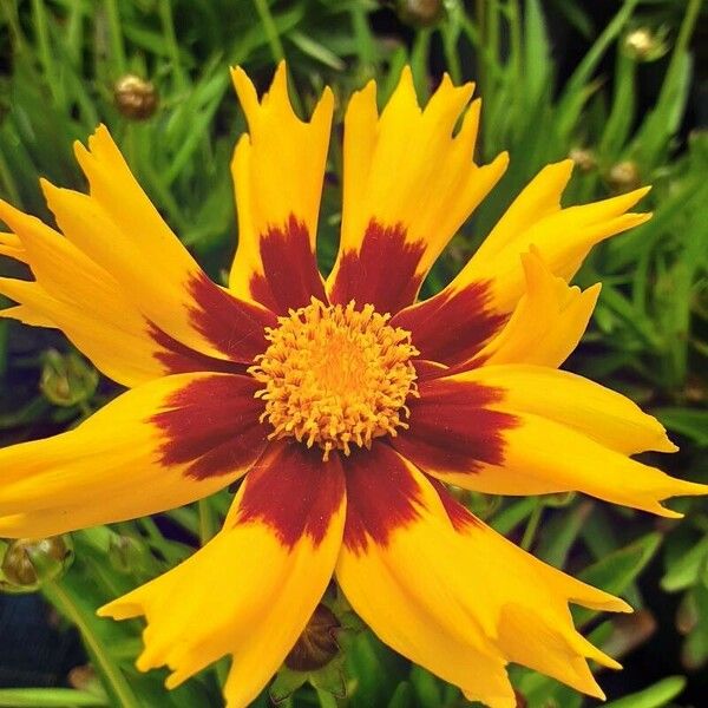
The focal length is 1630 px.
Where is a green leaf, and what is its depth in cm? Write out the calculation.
Pixel: (618, 570)
Opposite edges: (574, 613), (660, 533)
Size in the image = √((660 − 574)² + (613 − 533)²) = 117 px
Physical size ≈ 1.2 cm
Distance = focal length × physical size ÷ size in the image = 1630 × 1.2 ÷ 117 = 16.7 cm
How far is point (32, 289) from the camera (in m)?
0.121
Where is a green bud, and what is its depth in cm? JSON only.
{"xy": [67, 379], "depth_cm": 14.8}
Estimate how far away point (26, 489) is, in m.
0.113
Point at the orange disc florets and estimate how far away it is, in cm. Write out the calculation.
Pixel: (335, 377)
Opposite edges: (257, 380), (414, 372)
Size in the image = √((414 − 257)² + (380 − 372)²) = 157 px
Physical size ≈ 1.2 cm
Distance = focal length × physical size ÷ size in the image = 1630 × 1.2 ÷ 157 = 12.5 cm
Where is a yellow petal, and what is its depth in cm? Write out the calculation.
Pixel: (535, 441)
Opposite edges: (410, 418), (707, 486)
Size in the image = √((707 − 410)² + (486 − 418)²) = 305 px
Physical size ≈ 2.2 cm
Distance = focal length × physical size ÷ size in the image = 1630 × 2.2 ÷ 305 = 11.8 cm
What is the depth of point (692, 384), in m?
0.208
